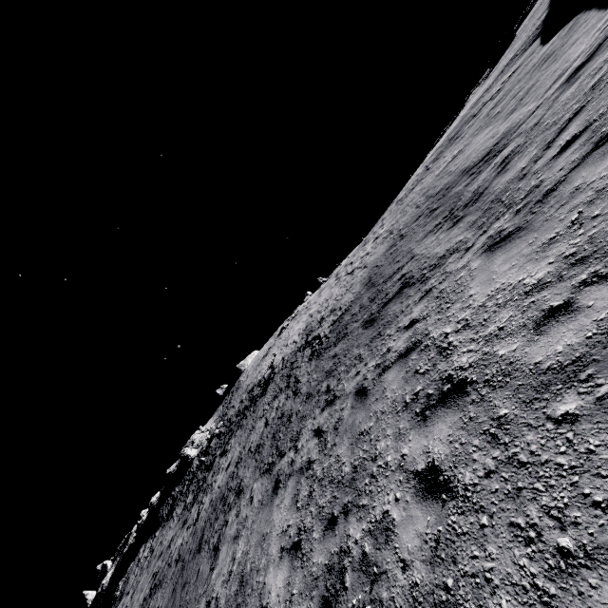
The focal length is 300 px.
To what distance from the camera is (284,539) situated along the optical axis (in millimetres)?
5941

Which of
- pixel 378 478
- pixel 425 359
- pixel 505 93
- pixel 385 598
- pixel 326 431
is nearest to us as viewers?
pixel 385 598

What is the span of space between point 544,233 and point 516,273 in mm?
652

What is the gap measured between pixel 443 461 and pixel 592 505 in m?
1.45

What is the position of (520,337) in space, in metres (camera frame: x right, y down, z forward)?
(2.19, 0.34, 3.08)

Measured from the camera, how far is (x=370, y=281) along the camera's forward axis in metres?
14.8

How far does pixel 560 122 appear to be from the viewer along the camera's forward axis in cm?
612

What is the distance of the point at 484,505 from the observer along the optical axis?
2346 mm

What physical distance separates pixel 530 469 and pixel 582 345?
1.04 meters

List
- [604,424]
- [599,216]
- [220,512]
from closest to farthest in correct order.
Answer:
[604,424], [599,216], [220,512]

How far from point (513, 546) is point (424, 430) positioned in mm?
1728

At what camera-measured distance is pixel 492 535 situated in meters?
2.15

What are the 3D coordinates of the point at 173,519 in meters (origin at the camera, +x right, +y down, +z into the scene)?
(-12.12, 19.96, 28.20)

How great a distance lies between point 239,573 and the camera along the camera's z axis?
23.9 ft

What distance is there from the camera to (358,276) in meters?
18.3

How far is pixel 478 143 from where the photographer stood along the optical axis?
12.9m

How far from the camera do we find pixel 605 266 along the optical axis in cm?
266

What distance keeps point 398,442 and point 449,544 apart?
1.68 metres

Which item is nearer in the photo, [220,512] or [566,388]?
[566,388]

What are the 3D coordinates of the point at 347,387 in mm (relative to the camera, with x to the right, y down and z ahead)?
(1196, 2301, 8414)

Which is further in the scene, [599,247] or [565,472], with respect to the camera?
[599,247]

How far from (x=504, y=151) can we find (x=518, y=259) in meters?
6.60

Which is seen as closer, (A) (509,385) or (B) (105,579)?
(A) (509,385)
